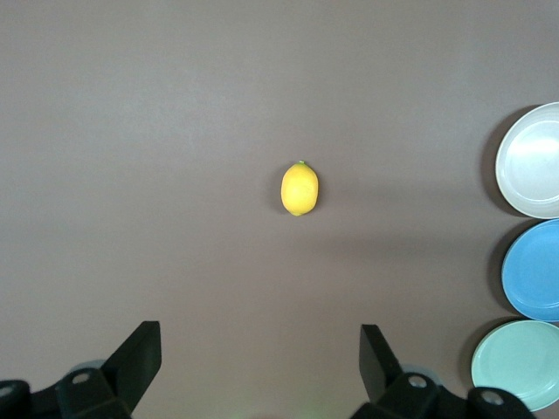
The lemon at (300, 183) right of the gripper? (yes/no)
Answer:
Yes.
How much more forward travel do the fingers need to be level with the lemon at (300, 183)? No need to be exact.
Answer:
40 cm.
